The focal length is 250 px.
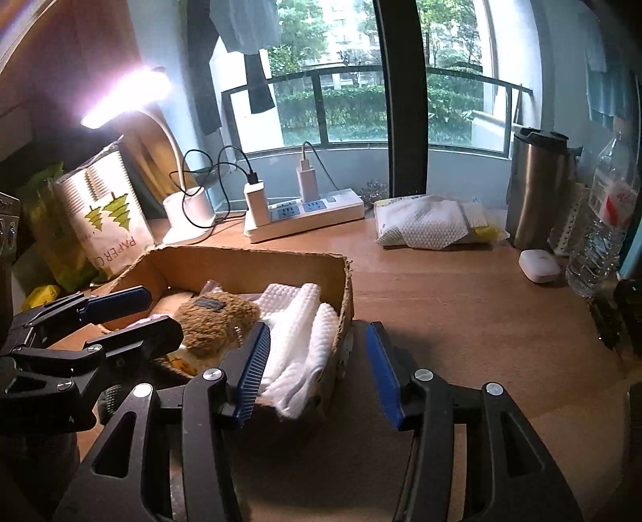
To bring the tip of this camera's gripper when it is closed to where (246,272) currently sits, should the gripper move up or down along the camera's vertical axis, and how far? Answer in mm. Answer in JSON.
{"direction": "up", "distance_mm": 27}

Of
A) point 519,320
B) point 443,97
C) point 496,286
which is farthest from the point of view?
point 443,97

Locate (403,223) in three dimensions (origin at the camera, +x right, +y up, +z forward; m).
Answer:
(0.112, 0.050, 0.305)

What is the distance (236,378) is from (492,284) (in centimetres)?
27.9

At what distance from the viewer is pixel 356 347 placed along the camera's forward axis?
0.691 feet

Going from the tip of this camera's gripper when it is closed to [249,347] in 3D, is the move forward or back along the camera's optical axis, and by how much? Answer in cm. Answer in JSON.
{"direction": "back", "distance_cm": 3.2}

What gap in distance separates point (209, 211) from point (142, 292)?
1.049 ft

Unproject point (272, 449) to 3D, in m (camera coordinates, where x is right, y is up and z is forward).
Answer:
(-0.033, -0.140, 0.145)

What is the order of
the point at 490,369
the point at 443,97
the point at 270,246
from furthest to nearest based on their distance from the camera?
the point at 443,97
the point at 270,246
the point at 490,369

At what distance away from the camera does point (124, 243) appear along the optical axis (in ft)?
1.106

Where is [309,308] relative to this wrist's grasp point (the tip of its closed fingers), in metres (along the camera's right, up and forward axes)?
(-0.007, 0.000, 0.063)

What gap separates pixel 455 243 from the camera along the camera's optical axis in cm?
30.0

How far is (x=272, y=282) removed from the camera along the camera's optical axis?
0.239 metres

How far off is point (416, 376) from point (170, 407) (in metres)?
0.085

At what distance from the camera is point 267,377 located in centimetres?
14.2

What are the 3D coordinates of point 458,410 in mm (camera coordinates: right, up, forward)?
(47, -49, 61)

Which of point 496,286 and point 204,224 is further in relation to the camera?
point 204,224

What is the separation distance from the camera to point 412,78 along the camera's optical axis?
31.6cm

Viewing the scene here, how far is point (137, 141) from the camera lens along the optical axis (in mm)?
355

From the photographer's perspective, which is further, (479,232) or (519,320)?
(479,232)

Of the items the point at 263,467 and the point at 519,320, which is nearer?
the point at 263,467

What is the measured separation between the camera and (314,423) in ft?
0.486

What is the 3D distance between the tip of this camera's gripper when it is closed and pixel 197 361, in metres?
0.089

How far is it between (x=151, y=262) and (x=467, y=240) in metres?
0.419

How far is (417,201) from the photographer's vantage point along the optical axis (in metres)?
0.328

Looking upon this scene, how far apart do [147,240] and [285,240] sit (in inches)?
10.51

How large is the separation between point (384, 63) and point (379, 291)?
42.0cm
